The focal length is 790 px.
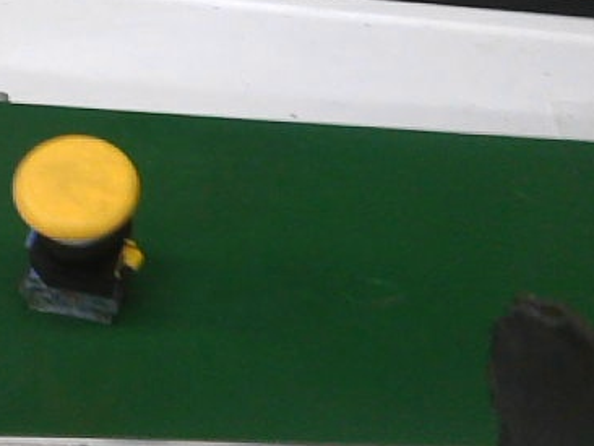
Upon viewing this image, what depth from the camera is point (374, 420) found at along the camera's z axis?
297 millimetres

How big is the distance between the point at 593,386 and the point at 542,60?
45.4cm

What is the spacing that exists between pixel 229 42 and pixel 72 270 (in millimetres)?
238

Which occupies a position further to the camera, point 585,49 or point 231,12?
point 585,49

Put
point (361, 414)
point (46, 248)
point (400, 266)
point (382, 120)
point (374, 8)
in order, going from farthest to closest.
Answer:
1. point (374, 8)
2. point (382, 120)
3. point (400, 266)
4. point (361, 414)
5. point (46, 248)

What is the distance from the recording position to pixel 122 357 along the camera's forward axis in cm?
28.9

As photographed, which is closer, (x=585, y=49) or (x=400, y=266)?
(x=400, y=266)

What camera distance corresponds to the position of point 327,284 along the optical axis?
32.2 centimetres

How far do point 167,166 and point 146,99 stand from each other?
112 mm

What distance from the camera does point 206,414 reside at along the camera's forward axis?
0.937ft

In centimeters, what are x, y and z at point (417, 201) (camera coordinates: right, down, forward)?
(5.2, -0.9, 35.0)

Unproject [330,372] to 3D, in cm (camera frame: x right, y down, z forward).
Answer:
(1.2, 5.5, 30.3)

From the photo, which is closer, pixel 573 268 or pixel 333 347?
pixel 333 347

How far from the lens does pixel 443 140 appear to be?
370 millimetres

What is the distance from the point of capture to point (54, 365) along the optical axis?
0.28 meters

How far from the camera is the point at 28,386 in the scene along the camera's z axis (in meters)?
0.28

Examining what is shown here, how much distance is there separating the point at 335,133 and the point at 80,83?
0.522 ft

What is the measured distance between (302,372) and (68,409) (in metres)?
0.09

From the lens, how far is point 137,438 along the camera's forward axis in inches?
10.94

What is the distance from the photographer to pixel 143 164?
0.33 meters

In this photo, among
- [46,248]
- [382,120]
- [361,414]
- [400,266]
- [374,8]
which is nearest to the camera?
[46,248]

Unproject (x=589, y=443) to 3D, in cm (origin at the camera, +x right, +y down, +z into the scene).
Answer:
(3.0, 2.2, 8.7)
